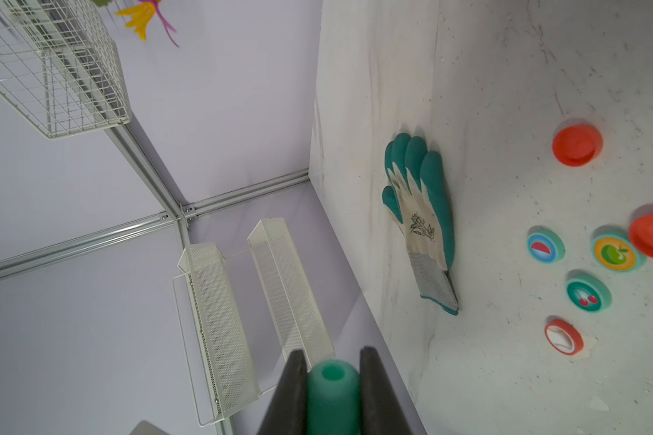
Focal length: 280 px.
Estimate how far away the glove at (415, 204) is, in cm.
37.2
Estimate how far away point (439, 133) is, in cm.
31.4
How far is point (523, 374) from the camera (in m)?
0.304
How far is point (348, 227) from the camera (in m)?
0.681
